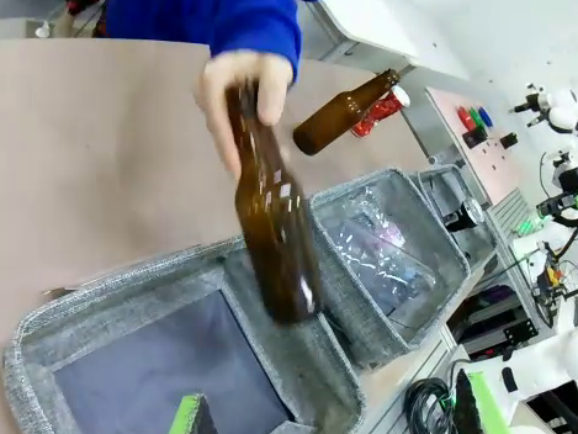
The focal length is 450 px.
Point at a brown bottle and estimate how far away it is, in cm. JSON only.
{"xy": [346, 109], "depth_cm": 63.0}
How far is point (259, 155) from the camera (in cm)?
33.6
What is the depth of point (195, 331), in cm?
42.9
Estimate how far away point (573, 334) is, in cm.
79.0
